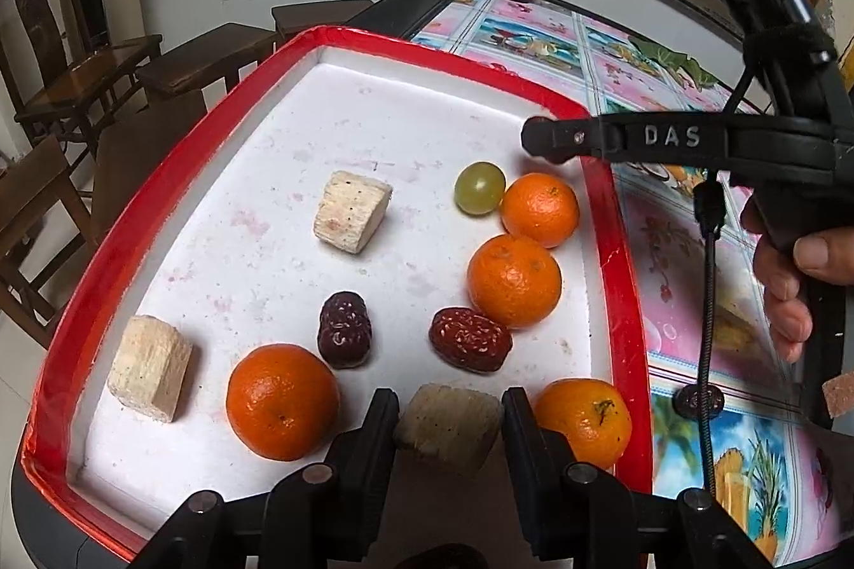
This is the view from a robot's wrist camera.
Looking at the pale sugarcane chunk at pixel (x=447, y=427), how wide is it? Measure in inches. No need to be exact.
1 inch

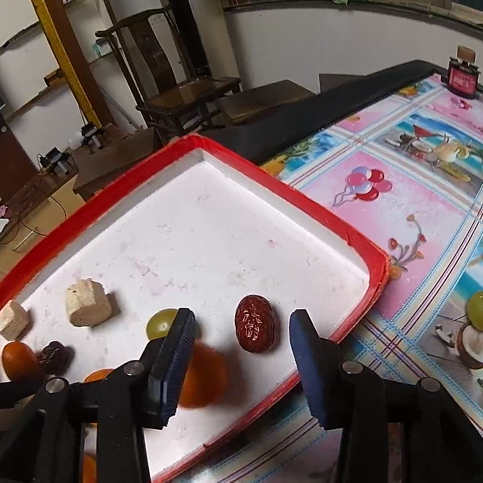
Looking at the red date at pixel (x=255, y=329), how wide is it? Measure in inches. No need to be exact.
1 inch

